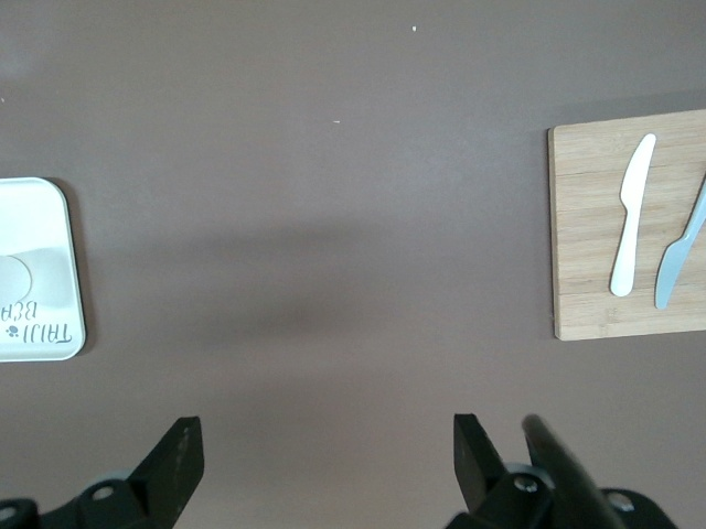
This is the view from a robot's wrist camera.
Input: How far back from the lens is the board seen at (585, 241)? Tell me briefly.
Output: About 46 cm from the camera.
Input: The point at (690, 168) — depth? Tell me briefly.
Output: Roughly 44 cm from the viewpoint.
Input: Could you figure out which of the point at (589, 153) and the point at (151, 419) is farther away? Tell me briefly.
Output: The point at (151, 419) is deeper.
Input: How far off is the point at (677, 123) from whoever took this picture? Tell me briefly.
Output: Around 44 cm.
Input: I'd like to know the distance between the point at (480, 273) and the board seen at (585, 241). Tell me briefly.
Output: Somewhere around 12 cm.
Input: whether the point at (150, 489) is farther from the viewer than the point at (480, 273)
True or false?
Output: false
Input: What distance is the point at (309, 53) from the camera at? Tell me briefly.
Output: It's 46 cm away.
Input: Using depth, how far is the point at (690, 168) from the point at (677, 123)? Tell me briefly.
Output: Roughly 5 cm in a straight line.
